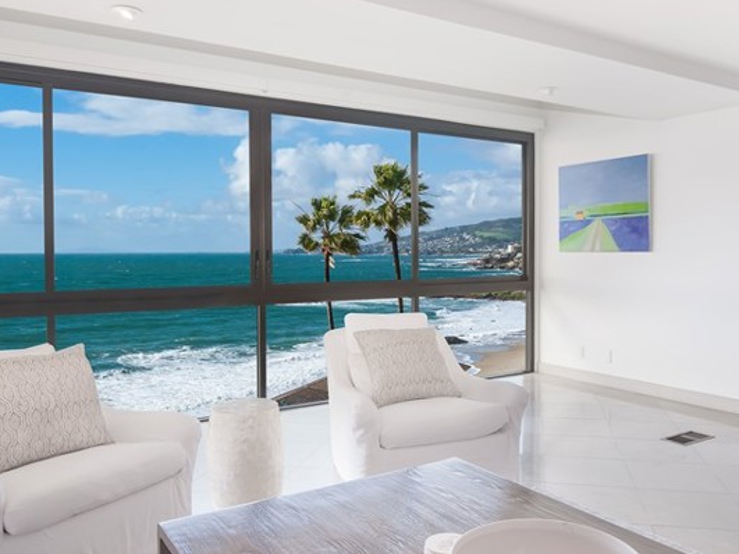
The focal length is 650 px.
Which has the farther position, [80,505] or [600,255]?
[600,255]

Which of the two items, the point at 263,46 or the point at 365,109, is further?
the point at 365,109

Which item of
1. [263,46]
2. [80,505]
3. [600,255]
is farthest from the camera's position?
[600,255]

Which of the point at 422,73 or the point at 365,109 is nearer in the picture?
the point at 422,73

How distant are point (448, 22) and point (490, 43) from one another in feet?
1.29

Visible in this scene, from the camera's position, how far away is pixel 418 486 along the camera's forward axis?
2033mm

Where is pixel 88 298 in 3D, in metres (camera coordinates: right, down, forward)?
(-1.68, 0.13, 4.04)

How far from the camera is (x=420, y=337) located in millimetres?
3577

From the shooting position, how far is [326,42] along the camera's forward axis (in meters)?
3.37

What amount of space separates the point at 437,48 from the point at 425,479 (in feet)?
7.55

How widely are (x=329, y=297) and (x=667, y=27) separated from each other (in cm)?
285

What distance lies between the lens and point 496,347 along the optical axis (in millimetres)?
8523

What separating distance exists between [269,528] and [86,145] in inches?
330

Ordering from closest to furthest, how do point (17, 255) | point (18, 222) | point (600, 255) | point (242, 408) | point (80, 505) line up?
point (80, 505) → point (242, 408) → point (600, 255) → point (18, 222) → point (17, 255)

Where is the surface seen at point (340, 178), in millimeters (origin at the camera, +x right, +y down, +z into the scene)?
(-408, -1454, 9598)

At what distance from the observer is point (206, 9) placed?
9.65ft

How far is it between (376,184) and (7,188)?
4.89 m

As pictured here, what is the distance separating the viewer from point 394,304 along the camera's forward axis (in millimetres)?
6290

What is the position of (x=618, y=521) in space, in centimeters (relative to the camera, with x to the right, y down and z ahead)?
(111, 109, 282)

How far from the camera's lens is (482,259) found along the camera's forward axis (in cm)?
764

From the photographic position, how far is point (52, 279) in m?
3.89

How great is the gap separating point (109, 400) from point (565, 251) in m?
6.95

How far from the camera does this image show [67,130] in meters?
9.01
